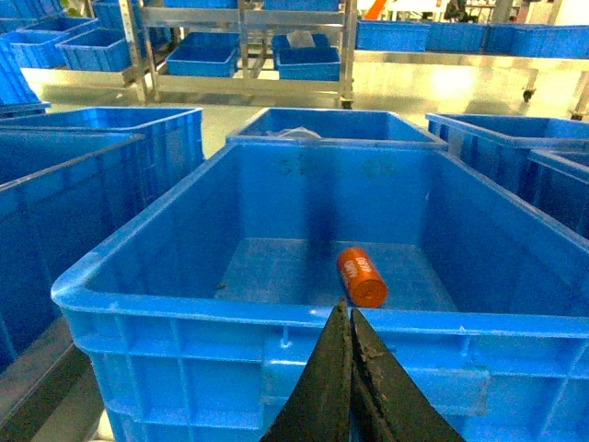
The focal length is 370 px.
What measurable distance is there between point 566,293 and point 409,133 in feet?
1.863

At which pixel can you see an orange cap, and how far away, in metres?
(361, 277), 0.435 metres

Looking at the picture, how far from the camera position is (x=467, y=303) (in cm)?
40.8

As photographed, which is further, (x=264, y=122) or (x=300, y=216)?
(x=264, y=122)

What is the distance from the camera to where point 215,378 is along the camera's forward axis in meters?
0.186

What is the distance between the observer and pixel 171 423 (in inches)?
7.74

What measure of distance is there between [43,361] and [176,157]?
0.584 metres

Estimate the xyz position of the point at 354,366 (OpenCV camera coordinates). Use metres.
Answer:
(0.011, 0.028, 0.076)

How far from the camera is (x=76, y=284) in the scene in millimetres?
186

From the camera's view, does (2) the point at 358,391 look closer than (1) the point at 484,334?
Yes

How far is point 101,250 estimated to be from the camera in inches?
8.78

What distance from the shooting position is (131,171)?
56.5 centimetres

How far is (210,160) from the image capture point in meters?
0.449

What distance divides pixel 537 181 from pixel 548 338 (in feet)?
1.539

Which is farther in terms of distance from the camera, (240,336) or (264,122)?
(264,122)

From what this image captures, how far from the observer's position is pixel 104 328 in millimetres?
180

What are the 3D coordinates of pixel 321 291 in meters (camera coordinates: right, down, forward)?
(0.027, 0.080, 0.480)

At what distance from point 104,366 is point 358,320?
165mm
